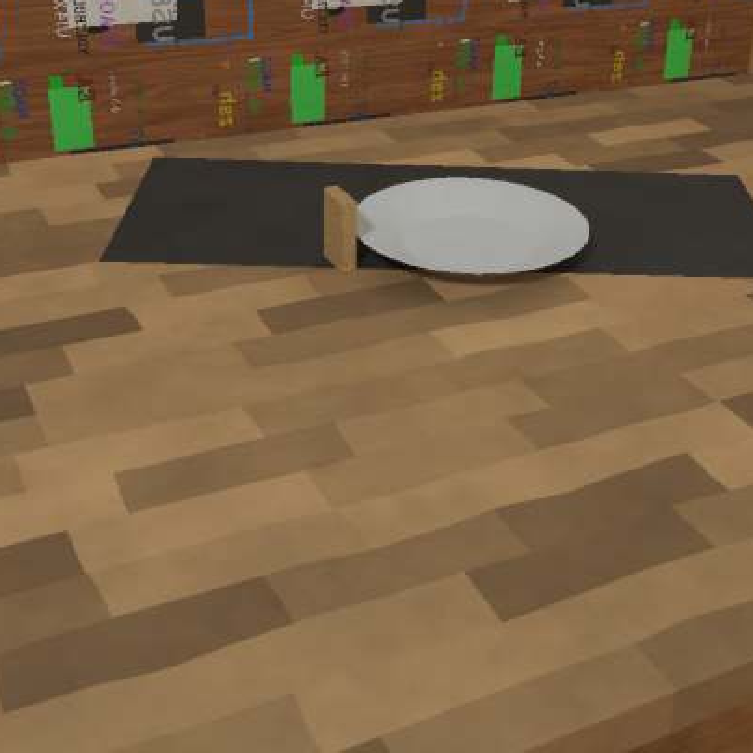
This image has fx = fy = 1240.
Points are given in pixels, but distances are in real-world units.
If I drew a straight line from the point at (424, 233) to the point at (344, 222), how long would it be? 9.4 cm.
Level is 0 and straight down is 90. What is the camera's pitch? 31°.
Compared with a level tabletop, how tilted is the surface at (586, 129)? 0°.
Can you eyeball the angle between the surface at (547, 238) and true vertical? 66°.
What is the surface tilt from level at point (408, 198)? 26°.
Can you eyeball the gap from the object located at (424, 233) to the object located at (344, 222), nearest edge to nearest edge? 0.6 cm.
